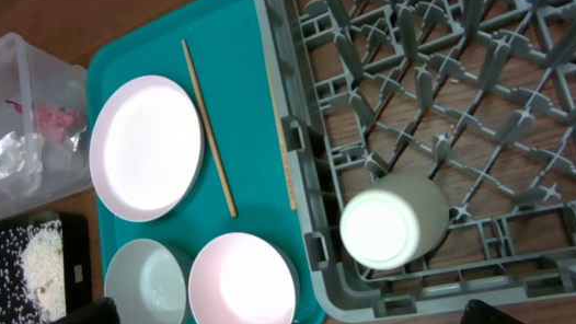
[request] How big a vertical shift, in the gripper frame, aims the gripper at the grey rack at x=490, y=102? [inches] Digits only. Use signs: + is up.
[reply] 0.4
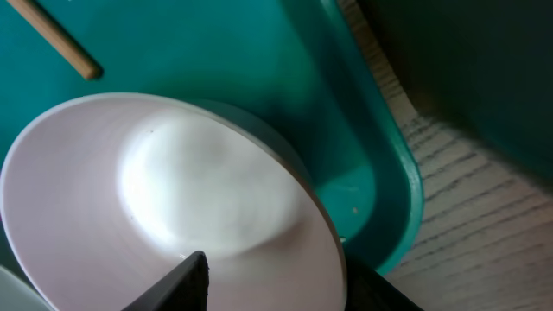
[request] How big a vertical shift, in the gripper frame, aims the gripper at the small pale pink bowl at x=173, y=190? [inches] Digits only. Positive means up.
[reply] 0.1
